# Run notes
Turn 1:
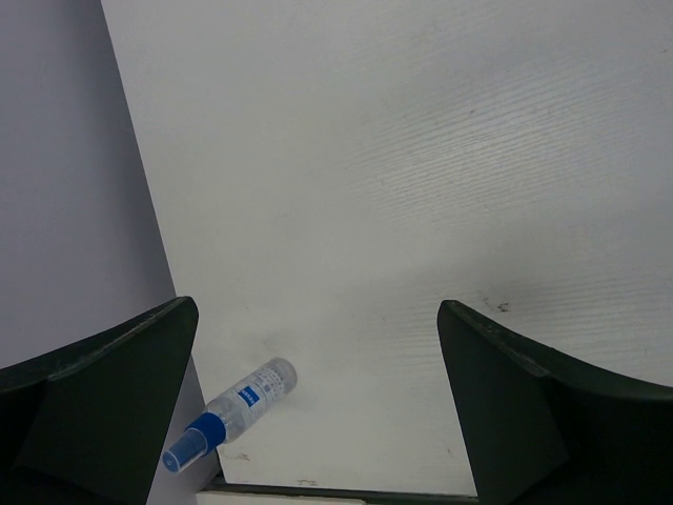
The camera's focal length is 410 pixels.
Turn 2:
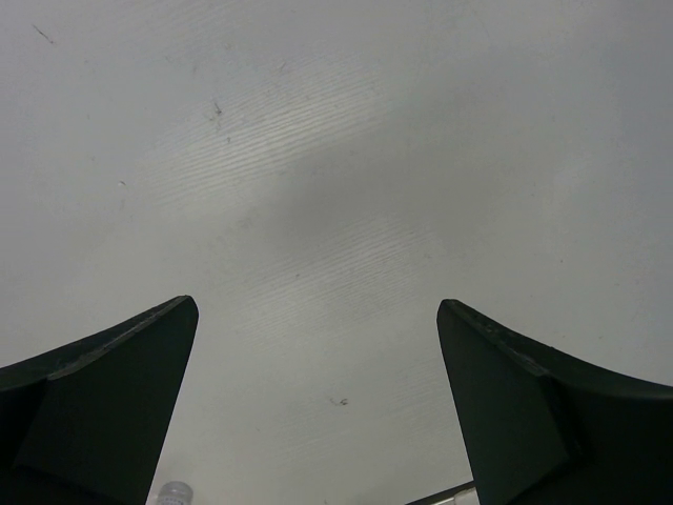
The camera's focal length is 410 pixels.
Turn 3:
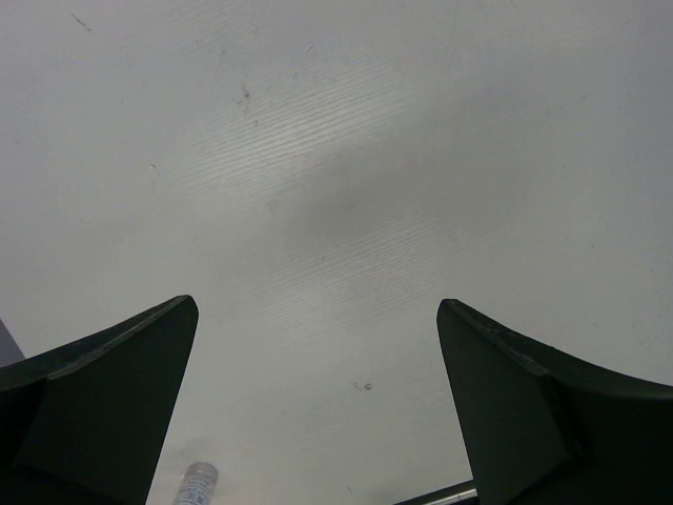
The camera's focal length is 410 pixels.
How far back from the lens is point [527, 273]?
approx. 0.356 m
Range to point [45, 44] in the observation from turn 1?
approx. 0.358 m
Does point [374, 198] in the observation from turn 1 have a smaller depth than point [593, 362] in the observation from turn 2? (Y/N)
Y
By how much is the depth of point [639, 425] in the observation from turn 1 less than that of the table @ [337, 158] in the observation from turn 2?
0.275 m
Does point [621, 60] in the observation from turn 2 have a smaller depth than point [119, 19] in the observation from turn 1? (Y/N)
Y
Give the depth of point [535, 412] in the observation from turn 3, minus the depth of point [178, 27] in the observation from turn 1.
-0.270 m
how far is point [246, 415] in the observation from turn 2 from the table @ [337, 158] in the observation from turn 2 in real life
approx. 0.247 m
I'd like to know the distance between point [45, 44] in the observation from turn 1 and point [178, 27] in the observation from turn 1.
approx. 0.121 m
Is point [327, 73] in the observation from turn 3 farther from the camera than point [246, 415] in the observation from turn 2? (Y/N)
N
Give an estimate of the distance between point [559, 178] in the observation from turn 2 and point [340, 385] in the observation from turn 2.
approx. 0.263 m
